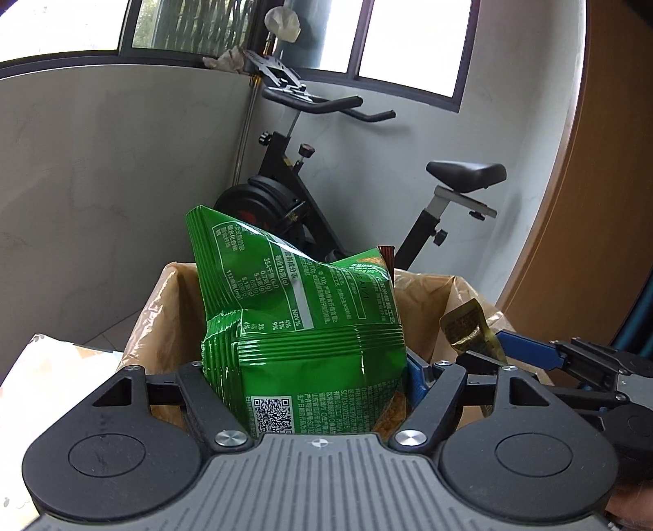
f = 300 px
Q: Estimate the distance from the camera to the spot at pixel x=400, y=164. [m] Answer in JSON.
A: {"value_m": 1.112}
Q: From where this photo was taken, how far away is the spot at pixel x=274, y=224? [m] Answer in JSON.
A: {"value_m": 1.050}
Q: If you stretched a string from the spot at pixel x=531, y=327 straight to the spot at pixel x=400, y=164, how long would it be? [m] Answer in JSON.
A: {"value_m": 0.794}
Q: What's the as-the-crow-flies distance from the spot at pixel x=285, y=206 to the spot at pixel x=274, y=224? [m] Answer in JSON.
A: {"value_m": 0.072}
